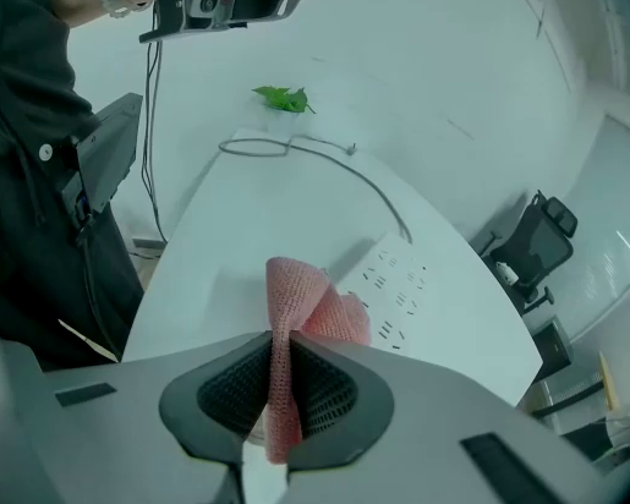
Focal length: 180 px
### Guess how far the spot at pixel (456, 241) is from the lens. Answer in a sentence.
The distance from the camera to the spot at pixel (456, 241) is 40.0cm.

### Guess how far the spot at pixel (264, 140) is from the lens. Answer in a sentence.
The distance from the camera to the spot at pixel (264, 140) is 51.8cm.

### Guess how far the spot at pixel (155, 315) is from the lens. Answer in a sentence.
The distance from the camera to the spot at pixel (155, 315) is 11.6cm.

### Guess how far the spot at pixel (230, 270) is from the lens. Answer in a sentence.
The distance from the camera to the spot at pixel (230, 270) is 17.3cm.

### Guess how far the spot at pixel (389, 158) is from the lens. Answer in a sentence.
The distance from the camera to the spot at pixel (389, 158) is 84.4cm.

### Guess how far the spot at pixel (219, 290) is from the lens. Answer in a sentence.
The distance from the camera to the spot at pixel (219, 290) is 15.4cm.

